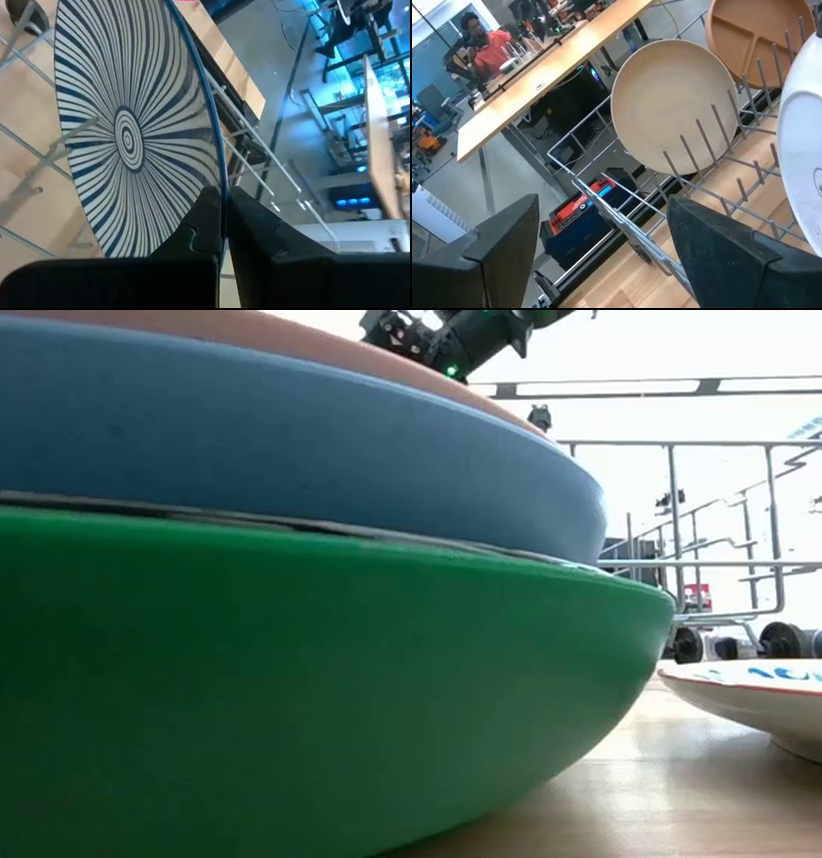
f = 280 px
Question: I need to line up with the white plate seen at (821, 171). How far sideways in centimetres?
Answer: right 15.6 cm

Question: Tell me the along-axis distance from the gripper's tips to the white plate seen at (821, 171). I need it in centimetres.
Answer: 7.8 cm

